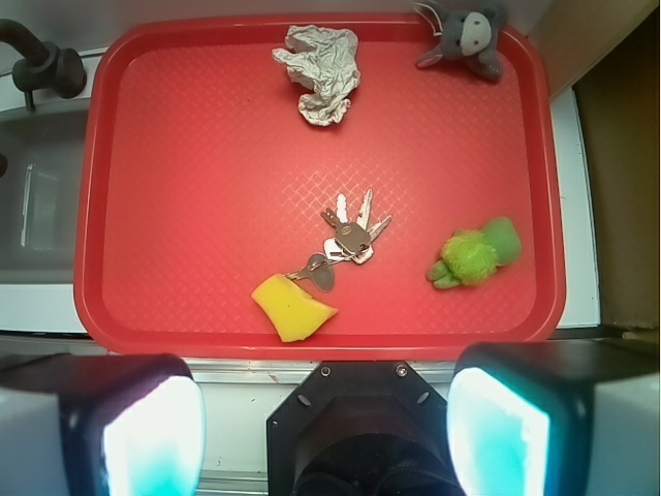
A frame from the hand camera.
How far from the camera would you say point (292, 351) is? around 0.262 metres
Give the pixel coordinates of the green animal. (476, 256)
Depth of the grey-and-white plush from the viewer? around 0.262 metres
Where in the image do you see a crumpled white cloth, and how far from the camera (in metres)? (319, 70), 0.274 metres
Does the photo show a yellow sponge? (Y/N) Y
